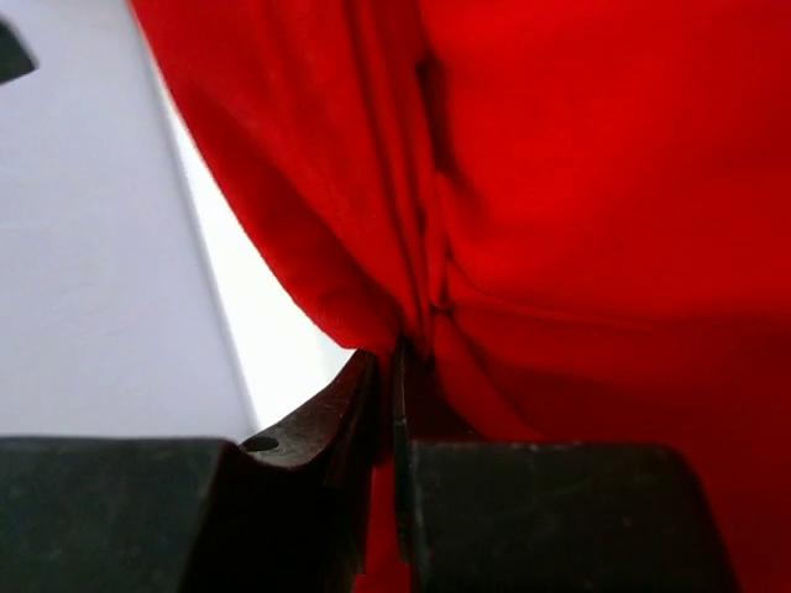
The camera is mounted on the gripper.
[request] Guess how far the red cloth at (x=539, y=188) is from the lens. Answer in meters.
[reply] roughly 0.088m
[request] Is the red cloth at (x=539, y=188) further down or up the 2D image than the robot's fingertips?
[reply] up
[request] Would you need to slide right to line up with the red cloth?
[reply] yes
